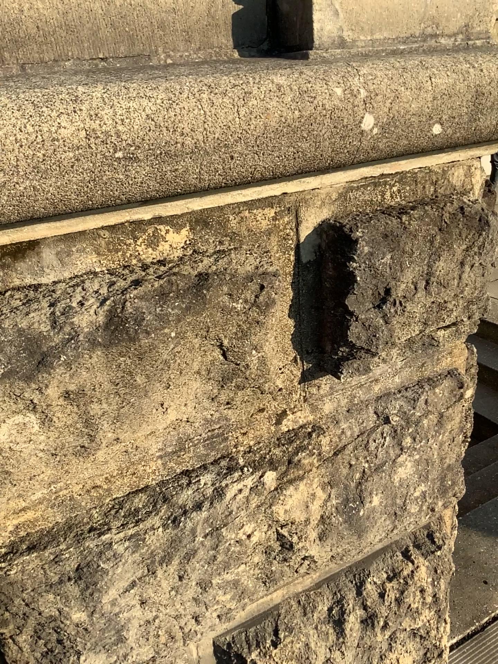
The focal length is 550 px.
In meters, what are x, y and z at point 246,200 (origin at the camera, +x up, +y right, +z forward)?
(0.21, 0.00, 0.91)

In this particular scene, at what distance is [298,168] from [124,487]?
0.63 metres

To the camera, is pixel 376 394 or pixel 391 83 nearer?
pixel 391 83

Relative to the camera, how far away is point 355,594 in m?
1.36

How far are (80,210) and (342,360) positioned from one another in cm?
58

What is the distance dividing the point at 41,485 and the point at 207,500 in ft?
1.00

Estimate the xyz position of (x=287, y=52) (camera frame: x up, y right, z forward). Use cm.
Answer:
(47, 7, 96)

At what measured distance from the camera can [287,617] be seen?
4.17 ft

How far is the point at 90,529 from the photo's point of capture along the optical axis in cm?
93

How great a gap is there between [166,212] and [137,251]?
75 mm

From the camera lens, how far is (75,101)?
635mm

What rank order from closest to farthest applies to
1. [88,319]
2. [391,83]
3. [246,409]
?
[88,319] → [391,83] → [246,409]

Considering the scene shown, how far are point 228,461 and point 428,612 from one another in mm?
785

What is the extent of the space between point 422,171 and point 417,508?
78 cm

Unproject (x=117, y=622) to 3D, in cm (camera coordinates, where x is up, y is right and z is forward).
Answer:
(-52, -23, 97)

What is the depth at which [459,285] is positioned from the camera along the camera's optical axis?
1.10m

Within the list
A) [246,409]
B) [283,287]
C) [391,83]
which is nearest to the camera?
[391,83]

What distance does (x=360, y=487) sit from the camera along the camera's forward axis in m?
1.20

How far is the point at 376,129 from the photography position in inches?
32.4

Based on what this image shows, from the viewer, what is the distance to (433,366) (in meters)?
1.28

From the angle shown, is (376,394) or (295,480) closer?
(295,480)

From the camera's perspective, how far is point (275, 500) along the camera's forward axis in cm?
107
